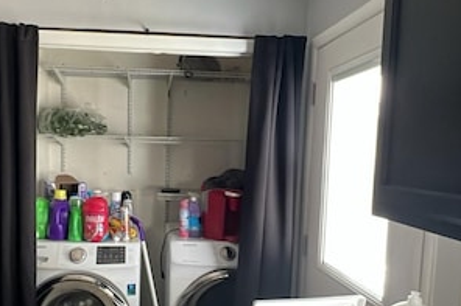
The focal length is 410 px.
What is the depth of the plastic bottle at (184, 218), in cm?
249.8
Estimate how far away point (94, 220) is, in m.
2.353
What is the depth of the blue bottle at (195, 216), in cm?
251.8
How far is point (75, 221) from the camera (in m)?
2.373
